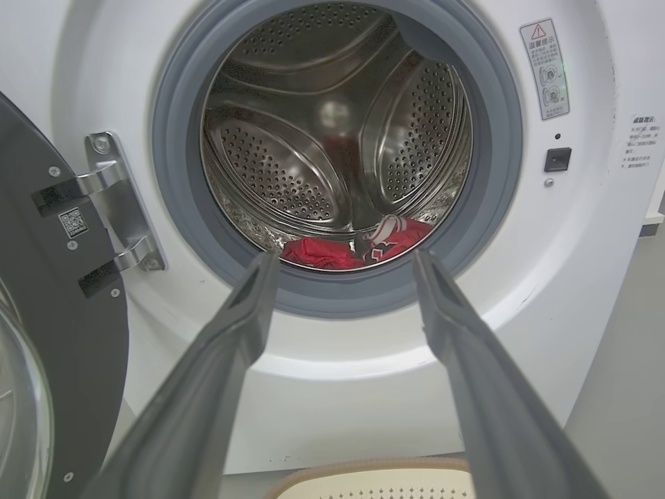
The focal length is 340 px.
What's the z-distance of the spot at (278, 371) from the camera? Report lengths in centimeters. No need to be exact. 43
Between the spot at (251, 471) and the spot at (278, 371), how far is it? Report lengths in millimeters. 239
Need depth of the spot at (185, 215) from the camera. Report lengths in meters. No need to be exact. 0.34
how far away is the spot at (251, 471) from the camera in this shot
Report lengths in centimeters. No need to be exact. 55
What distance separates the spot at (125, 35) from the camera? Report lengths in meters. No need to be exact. 0.26
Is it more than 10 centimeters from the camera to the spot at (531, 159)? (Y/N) Y
